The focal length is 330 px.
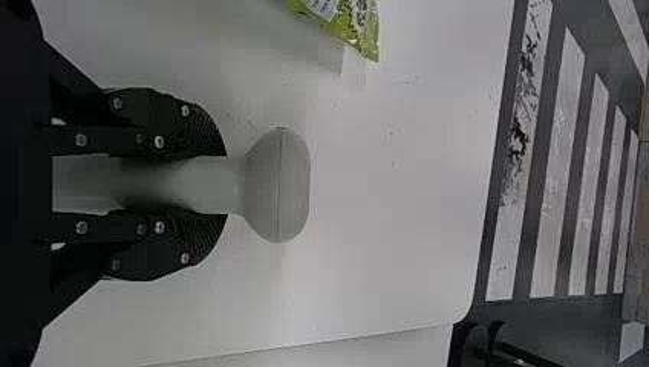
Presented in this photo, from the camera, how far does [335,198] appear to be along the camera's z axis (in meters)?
0.307

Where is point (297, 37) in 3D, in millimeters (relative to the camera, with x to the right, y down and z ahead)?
(-26, -118, 270)

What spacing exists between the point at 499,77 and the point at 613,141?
456.4cm

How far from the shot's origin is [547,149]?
2610 millimetres

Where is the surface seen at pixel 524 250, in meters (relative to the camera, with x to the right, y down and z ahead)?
(1.431, 0.501, 2.430)

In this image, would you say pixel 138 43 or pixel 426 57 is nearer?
pixel 138 43

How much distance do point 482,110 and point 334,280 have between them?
12.65 inches

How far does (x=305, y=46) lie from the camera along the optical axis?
27.6 cm

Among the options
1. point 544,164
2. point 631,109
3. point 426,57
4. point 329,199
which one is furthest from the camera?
point 631,109

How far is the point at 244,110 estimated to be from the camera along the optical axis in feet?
0.810

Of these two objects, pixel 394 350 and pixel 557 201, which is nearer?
pixel 394 350

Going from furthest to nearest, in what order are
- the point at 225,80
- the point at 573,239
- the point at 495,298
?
the point at 573,239 > the point at 495,298 > the point at 225,80

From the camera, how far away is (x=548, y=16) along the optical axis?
2502mm

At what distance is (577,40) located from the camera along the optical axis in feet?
9.580

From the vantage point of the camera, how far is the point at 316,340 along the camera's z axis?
0.304 meters

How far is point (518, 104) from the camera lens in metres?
2.243

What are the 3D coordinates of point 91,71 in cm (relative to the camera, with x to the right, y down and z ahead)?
(-13.7, -6.4, 18.9)

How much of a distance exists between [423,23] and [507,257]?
230.5 cm

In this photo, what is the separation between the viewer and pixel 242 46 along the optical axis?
9.54 inches

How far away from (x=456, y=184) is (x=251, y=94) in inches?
11.61

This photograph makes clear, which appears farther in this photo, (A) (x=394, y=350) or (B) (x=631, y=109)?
(B) (x=631, y=109)

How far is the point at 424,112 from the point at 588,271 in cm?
425.5

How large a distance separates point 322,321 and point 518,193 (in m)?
2.409
